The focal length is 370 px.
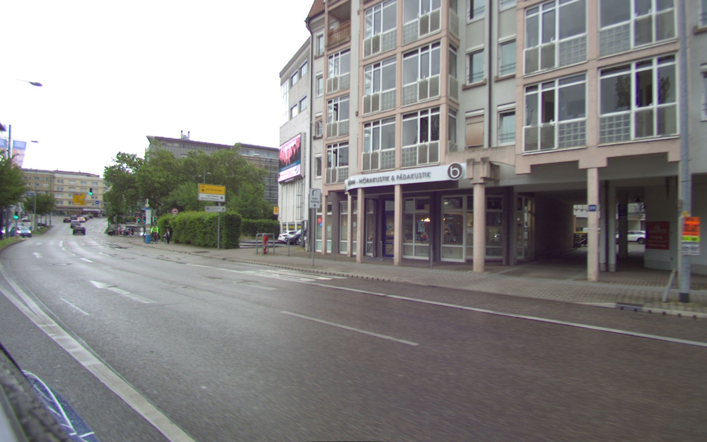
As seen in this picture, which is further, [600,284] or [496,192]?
[496,192]

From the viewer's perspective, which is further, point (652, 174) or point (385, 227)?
point (385, 227)

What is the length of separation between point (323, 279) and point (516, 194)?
9.77 metres

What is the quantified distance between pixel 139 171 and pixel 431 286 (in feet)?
209

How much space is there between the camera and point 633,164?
1212 cm

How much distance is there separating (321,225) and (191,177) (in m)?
59.2

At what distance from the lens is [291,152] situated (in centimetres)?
5025

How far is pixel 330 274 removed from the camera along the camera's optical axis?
14.9 metres

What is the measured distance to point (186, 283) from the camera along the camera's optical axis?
37.6ft

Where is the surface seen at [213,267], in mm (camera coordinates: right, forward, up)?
(-6619, 18111, -2304)

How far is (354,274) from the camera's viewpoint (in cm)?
1477

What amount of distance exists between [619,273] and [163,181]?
65.8m

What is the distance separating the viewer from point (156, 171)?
67.3 meters

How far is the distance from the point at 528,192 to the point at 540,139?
2.87 metres

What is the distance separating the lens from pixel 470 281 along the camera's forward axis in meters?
12.7

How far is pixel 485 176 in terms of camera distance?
45.7 feet

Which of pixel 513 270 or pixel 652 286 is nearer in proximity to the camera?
pixel 652 286

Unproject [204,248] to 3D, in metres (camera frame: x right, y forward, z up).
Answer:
(-12.03, 30.71, -2.33)

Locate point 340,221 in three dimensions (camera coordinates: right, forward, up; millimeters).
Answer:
(-515, 23955, -146)

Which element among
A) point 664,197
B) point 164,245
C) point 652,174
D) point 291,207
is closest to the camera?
point 652,174

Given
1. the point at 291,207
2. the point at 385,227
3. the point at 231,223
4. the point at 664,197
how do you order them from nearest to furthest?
the point at 664,197, the point at 385,227, the point at 231,223, the point at 291,207

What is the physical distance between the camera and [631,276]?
13.2 metres

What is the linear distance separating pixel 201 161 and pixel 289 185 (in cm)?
2618
